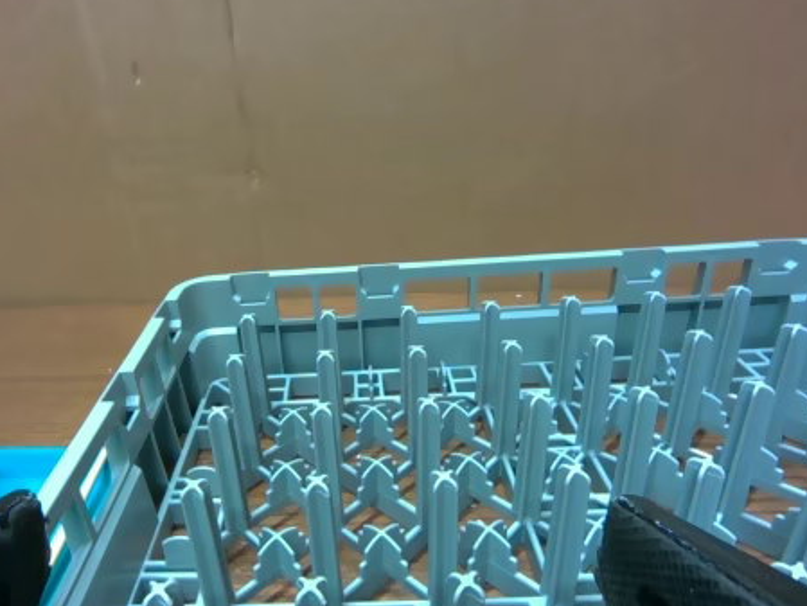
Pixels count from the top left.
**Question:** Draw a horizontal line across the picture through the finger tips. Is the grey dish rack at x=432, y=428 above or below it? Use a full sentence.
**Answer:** In the picture, the grey dish rack at x=432, y=428 is above the finger tips.

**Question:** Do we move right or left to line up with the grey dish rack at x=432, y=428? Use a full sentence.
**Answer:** The grey dish rack is positioned to the gripper's right.

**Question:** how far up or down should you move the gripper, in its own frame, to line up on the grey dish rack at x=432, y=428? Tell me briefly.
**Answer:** The gripper should go 0.099 m down.

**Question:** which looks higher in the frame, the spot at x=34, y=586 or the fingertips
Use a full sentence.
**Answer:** In the frame, the fingertips appear higher than the spot at x=34, y=586.

